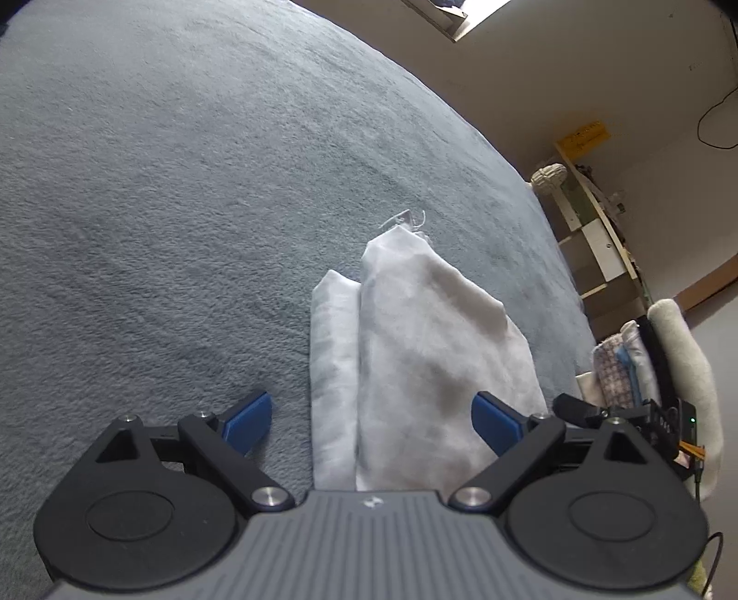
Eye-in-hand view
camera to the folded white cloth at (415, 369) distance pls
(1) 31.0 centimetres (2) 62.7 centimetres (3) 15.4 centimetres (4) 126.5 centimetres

(3)

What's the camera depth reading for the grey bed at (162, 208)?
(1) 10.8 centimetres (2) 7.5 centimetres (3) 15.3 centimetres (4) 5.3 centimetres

(3)

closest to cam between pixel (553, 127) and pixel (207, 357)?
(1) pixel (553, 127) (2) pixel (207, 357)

(2)

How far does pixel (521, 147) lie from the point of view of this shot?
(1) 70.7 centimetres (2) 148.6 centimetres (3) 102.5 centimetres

(2)

